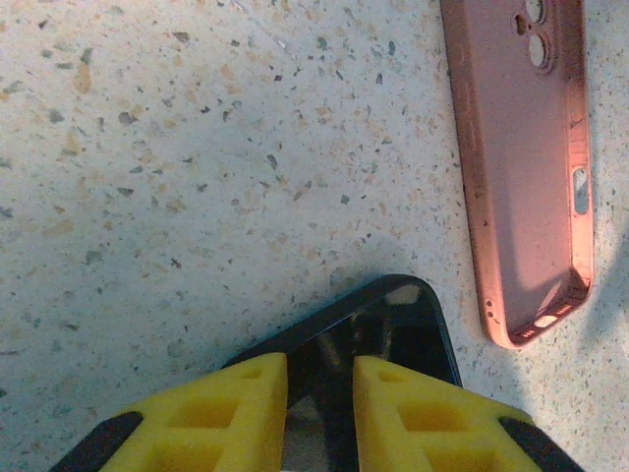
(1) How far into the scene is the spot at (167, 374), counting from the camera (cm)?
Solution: From where the picture was taken, the spot at (167, 374) is about 9.0 centimetres away.
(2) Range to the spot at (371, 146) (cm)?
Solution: As far as I can tell, the spot at (371, 146) is 12.0 centimetres from the camera.
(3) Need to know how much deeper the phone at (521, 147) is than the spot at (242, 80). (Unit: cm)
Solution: Behind the spot at (242, 80), at a greater camera distance, sits the phone at (521, 147), by 6.0 centimetres.
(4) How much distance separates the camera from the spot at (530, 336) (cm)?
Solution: The spot at (530, 336) is at a depth of 15.7 centimetres.
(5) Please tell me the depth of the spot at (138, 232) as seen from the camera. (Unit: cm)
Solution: The spot at (138, 232) has a depth from the camera of 8.6 centimetres.
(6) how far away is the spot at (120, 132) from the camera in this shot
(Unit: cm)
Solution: The estimated depth of the spot at (120, 132) from the camera is 8.3 centimetres.
